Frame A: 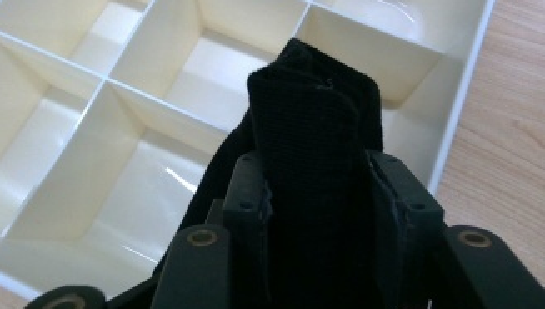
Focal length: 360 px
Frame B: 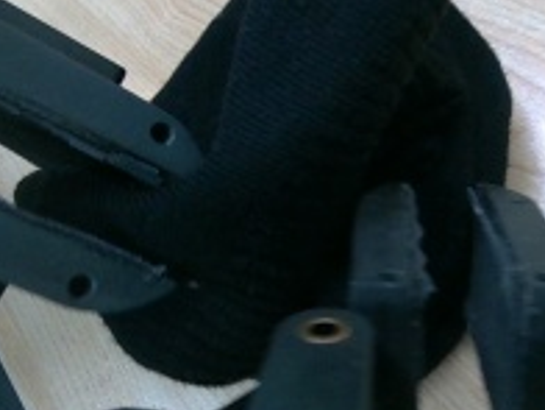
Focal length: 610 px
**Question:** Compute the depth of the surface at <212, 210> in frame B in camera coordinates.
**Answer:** 3.6 inches.

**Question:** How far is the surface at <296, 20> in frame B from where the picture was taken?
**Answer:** 3.2 inches.

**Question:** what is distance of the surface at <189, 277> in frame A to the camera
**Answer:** 2.3 inches.

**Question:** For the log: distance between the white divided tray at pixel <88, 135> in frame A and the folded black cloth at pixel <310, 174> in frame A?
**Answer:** 3.7 inches.

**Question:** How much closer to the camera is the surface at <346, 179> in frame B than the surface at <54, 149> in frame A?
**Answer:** 3.7 inches.

